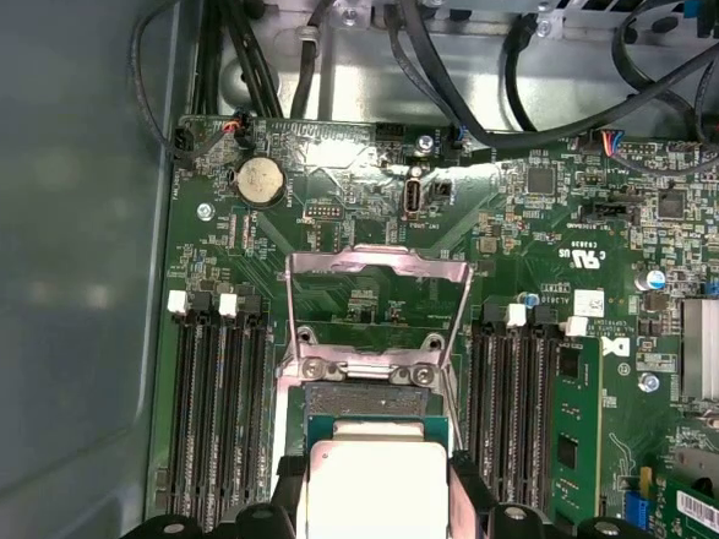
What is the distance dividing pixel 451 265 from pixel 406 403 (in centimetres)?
7.3

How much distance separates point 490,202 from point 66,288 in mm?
166

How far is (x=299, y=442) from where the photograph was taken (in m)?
0.201

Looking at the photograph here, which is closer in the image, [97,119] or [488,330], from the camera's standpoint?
[97,119]

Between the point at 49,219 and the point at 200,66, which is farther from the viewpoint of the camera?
the point at 200,66

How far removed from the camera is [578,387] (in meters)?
0.185

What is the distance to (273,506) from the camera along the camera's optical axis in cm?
11.0

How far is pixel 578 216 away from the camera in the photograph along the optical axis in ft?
0.706

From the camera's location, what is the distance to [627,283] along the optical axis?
21.3cm

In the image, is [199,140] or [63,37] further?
[199,140]

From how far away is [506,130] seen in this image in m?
0.231

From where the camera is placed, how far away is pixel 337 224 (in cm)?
21.2

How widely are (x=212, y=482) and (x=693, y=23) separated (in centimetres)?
30.3

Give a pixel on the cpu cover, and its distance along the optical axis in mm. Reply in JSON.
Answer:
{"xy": [377, 257], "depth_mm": 156}

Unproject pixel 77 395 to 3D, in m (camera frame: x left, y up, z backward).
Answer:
(0.090, -0.040, -0.151)

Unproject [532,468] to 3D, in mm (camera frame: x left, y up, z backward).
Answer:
(-71, -82, -200)

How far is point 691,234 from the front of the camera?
215mm

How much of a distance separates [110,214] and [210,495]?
0.393 ft
